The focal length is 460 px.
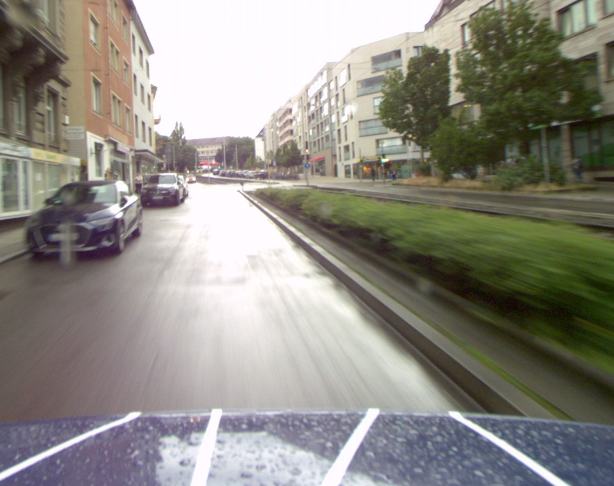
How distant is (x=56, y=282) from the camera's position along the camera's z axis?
6.83 meters

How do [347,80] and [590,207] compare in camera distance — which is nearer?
[590,207]

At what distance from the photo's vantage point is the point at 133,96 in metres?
30.4

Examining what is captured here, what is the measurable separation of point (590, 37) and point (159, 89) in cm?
4829

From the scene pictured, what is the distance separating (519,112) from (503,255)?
900 inches

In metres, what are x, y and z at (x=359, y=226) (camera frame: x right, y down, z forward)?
(0.70, -0.29, 7.39)

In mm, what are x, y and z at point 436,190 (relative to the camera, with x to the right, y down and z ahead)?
(8524, -3894, 34839)

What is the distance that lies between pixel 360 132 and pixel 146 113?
37.8 metres

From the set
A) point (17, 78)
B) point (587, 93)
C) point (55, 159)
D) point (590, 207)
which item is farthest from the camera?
point (587, 93)

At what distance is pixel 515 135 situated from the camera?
2598 cm

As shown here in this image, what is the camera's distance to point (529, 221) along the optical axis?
15.6m

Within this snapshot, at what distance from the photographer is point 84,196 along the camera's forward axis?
357 inches

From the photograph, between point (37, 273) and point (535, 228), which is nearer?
point (37, 273)

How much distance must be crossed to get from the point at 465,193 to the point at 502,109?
647 centimetres

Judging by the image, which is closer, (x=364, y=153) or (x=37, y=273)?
(x=37, y=273)

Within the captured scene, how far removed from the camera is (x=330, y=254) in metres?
9.00

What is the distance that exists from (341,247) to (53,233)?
204 inches

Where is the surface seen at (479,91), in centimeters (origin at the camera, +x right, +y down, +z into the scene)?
(898, -836, 2664)

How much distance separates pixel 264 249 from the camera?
34.6 feet

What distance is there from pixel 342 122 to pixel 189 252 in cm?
6818

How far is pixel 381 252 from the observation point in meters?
7.01

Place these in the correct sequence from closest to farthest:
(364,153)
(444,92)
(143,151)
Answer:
(143,151)
(444,92)
(364,153)

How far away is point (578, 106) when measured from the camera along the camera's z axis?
25.6 meters
